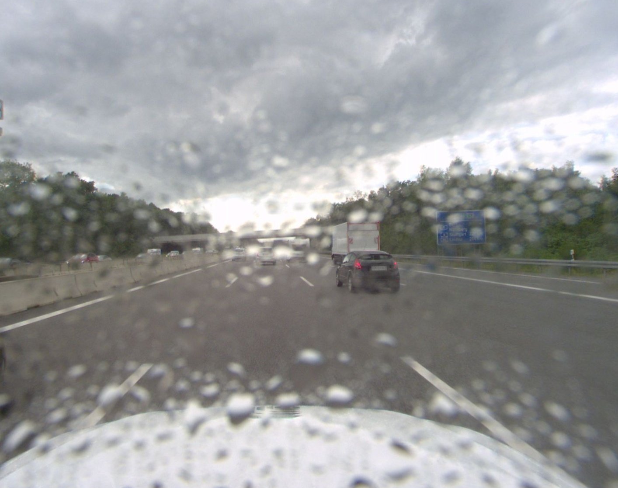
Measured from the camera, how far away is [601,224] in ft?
145

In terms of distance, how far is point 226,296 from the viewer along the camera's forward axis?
552 inches

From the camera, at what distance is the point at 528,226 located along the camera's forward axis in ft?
157

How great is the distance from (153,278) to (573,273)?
874 inches

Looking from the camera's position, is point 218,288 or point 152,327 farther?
point 218,288

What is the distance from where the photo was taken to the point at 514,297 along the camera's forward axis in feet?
45.2

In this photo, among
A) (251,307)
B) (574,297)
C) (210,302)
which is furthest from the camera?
(574,297)

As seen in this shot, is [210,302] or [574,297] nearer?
[210,302]

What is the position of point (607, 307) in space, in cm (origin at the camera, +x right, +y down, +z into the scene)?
(720, 155, 1140)

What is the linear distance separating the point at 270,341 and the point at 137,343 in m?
2.28

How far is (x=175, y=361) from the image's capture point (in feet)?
18.8

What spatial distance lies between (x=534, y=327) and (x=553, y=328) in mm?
315

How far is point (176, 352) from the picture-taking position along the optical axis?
20.9ft

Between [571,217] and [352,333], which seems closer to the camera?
[352,333]

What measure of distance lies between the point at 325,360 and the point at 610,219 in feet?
124

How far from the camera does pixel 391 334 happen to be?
7.81 meters

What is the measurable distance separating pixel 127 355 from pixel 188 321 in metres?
2.85

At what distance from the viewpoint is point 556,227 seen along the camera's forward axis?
151 ft

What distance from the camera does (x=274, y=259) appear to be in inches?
1509

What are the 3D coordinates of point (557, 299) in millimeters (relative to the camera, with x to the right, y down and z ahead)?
(6834, 1565, 12867)

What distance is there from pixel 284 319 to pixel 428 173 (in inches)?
2624

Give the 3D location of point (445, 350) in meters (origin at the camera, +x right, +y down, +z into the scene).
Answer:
(1.99, 1.58, 6.68)

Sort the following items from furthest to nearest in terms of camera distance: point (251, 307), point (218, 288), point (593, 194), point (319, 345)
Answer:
1. point (593, 194)
2. point (218, 288)
3. point (251, 307)
4. point (319, 345)
